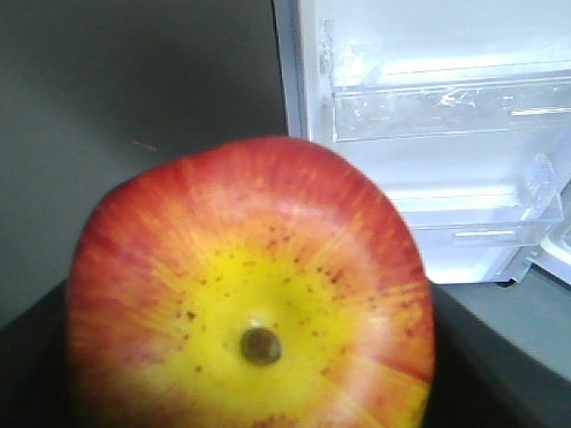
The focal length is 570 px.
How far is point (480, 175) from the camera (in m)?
0.755
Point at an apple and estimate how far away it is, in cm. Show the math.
Location: (250, 315)
Edge pixels: (67, 300), (429, 300)
Span in the image = 429 − 67 = 362 px
Real span ≈ 5.8 cm
Distance = focal length × real span ÷ span in the image = 570 × 5.8 ÷ 362 = 9.1 cm
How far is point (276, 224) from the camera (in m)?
0.093
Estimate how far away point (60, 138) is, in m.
1.199
